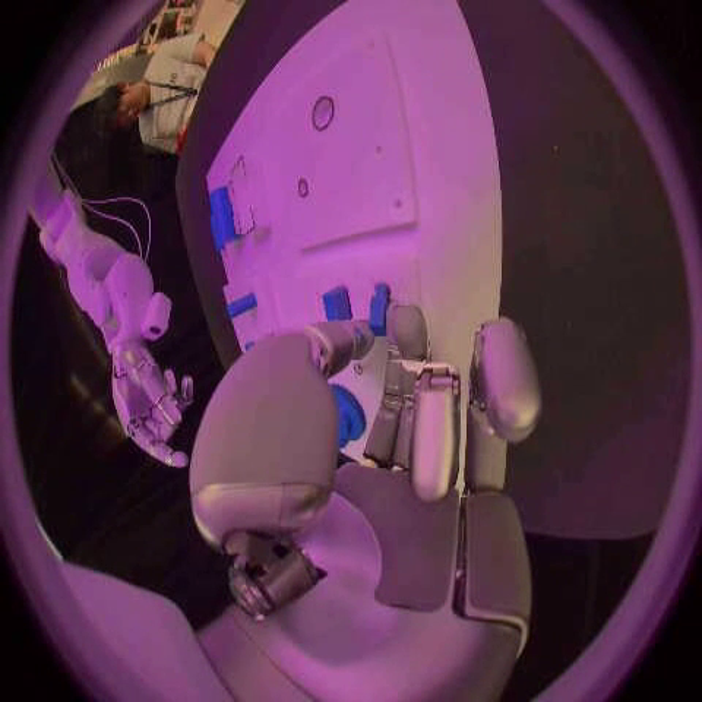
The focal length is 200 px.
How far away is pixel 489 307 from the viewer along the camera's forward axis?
102mm

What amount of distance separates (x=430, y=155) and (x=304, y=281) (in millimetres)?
132

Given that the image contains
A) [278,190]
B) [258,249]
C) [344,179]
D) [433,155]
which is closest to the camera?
[433,155]

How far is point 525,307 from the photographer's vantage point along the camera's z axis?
89 mm

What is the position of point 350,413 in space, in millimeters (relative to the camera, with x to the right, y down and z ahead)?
(-3, 50, 196)

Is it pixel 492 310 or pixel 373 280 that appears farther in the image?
pixel 373 280

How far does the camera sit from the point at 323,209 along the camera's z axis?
0.135 metres

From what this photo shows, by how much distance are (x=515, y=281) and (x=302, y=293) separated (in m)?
0.172

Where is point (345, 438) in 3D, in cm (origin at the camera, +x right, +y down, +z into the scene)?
(-0.9, 7.7, 21.2)

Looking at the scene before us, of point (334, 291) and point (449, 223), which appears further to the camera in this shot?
point (334, 291)

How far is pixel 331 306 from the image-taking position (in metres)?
0.141

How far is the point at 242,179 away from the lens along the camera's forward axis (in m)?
0.158

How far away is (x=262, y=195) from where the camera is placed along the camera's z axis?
16.3 cm

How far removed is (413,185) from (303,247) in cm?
10.1

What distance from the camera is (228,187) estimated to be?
0.605 ft

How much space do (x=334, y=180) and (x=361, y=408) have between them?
167 mm

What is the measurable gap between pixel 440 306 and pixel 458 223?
0.142ft

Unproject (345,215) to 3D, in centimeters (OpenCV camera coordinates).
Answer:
(-0.5, -7.7, 12.7)

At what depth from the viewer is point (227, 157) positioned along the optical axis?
0.182 m

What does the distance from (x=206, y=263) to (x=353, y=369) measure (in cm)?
39.9

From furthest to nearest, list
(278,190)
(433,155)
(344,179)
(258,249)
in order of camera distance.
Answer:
(258,249)
(278,190)
(344,179)
(433,155)

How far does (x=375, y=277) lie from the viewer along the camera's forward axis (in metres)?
0.134

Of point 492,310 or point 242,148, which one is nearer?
point 492,310
